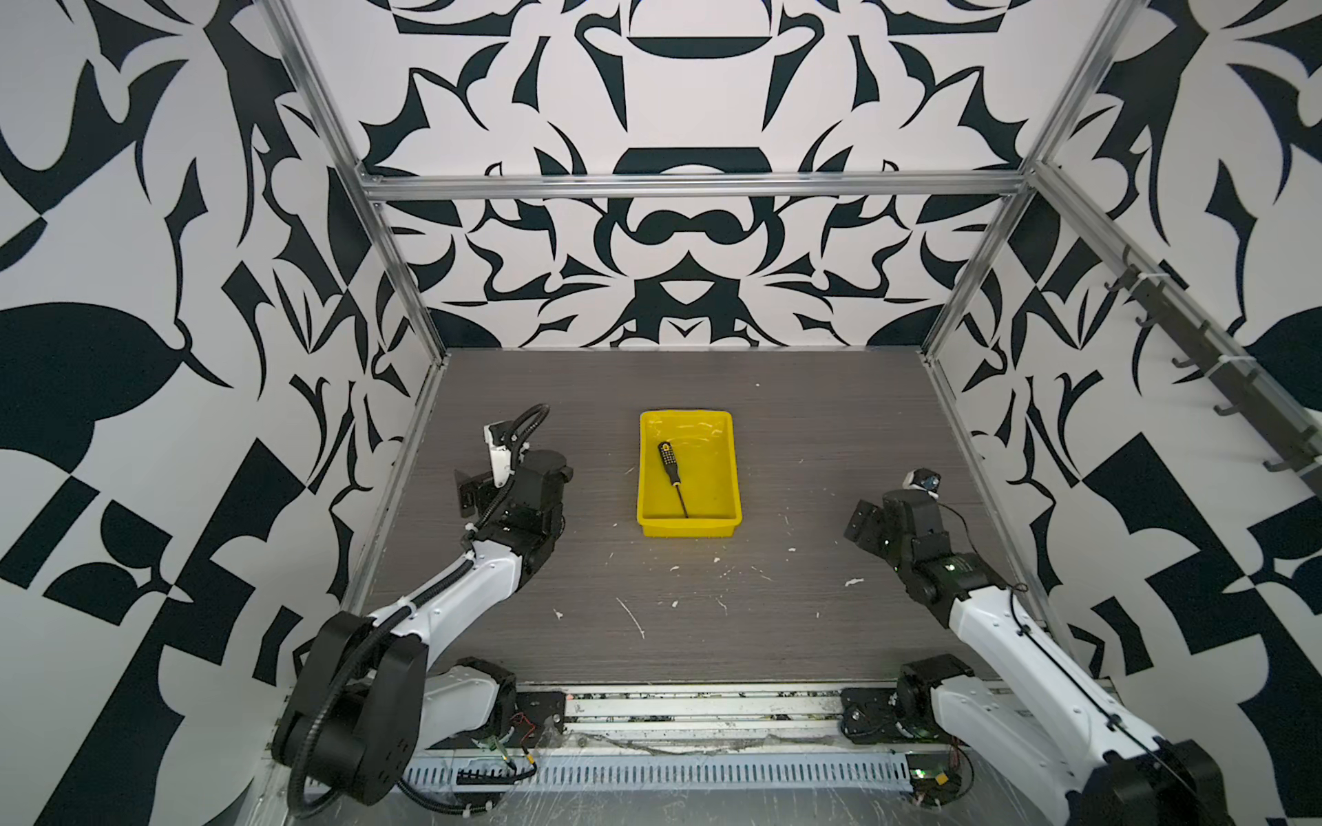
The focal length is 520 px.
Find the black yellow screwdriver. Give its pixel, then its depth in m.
(667, 452), 1.018 m
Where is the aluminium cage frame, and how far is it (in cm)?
(1039, 181), 89.8 cm
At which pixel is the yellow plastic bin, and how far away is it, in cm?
(703, 442), 107.0 cm
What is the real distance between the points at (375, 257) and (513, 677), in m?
0.83
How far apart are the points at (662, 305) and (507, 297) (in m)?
0.35
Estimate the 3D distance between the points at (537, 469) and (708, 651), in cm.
40.9
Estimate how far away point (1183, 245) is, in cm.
70.1
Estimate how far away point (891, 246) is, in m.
1.08
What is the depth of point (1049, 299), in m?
0.91
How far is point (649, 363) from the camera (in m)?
1.25
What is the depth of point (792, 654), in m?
0.81
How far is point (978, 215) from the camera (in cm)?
101.7
